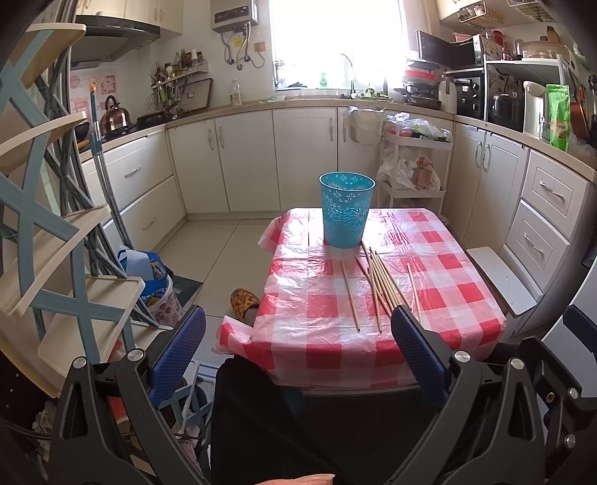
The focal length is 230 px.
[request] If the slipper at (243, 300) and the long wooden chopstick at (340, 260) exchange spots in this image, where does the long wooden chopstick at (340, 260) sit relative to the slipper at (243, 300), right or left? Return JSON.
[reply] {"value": "left"}
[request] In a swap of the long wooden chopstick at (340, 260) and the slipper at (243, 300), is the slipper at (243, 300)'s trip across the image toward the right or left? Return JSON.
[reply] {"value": "right"}
